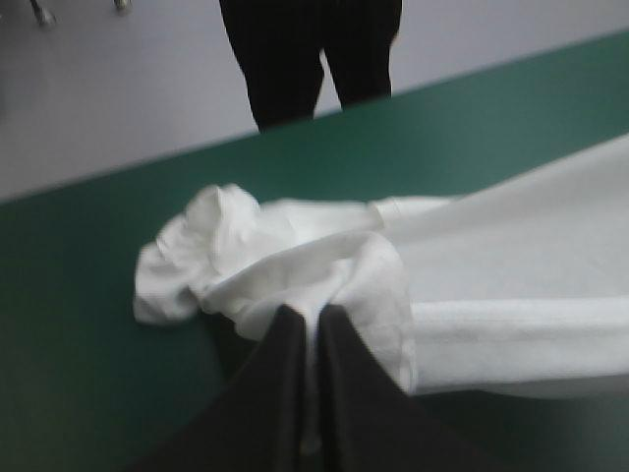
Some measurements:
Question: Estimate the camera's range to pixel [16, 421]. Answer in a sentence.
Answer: The camera is separated from pixel [16, 421] by 43.9 centimetres.

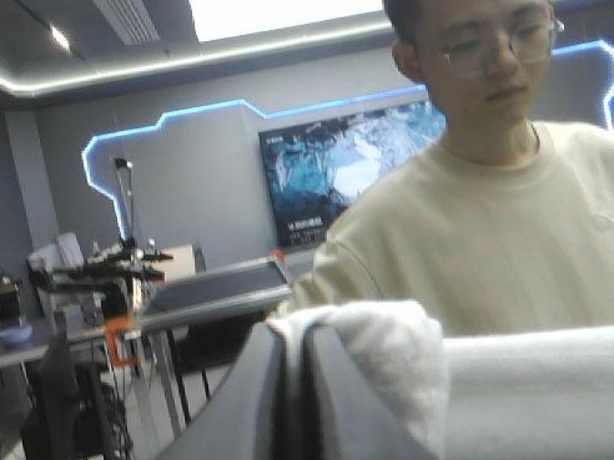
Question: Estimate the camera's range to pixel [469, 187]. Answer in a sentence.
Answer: The camera is separated from pixel [469, 187] by 72.5 centimetres.

